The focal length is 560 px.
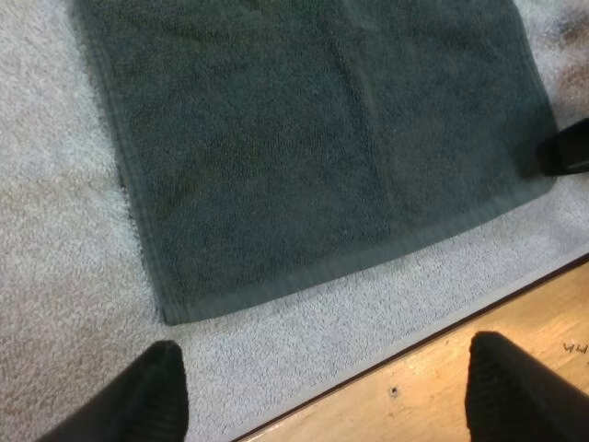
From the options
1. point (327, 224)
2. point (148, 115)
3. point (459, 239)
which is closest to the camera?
point (148, 115)

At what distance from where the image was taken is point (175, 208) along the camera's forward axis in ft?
0.928

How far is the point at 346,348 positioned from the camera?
0.321 metres

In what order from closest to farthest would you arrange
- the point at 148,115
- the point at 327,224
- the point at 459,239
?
1. the point at 148,115
2. the point at 327,224
3. the point at 459,239

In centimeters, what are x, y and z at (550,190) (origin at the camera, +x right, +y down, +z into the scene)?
(17.3, -2.9, 40.0)

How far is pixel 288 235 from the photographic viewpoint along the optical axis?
309mm

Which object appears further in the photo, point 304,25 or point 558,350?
point 558,350

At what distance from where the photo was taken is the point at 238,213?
298mm

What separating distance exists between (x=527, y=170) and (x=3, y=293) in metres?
0.327

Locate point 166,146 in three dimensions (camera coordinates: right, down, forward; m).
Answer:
(-0.071, -0.042, 0.283)

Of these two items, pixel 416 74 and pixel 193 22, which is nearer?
pixel 193 22

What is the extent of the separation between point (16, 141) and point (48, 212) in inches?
1.37

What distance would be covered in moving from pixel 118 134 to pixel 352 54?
146 millimetres

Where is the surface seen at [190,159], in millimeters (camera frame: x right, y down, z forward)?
(-60, -37, 288)

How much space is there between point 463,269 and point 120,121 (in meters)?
0.224

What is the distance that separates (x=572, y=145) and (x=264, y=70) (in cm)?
19.7

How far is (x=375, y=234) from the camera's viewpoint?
0.334m

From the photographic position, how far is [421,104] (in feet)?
1.167

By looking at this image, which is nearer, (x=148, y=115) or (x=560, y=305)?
(x=148, y=115)

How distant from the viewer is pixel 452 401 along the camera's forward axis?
13.76 inches

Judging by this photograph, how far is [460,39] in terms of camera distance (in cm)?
37.3

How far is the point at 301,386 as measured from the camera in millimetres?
307

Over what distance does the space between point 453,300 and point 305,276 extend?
0.105 m
